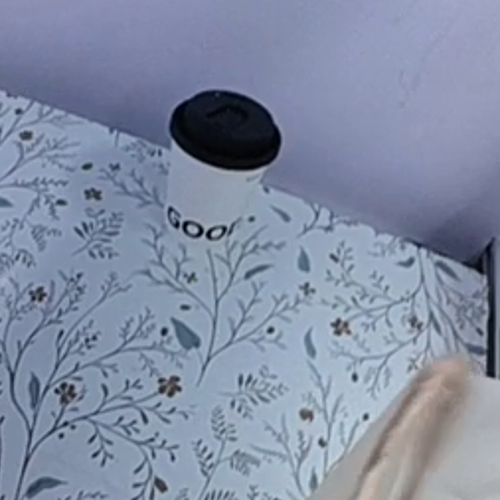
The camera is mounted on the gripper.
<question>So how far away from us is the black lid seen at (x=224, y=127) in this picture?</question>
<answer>50.2 cm</answer>
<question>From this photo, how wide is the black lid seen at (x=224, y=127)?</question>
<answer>8.3 cm</answer>
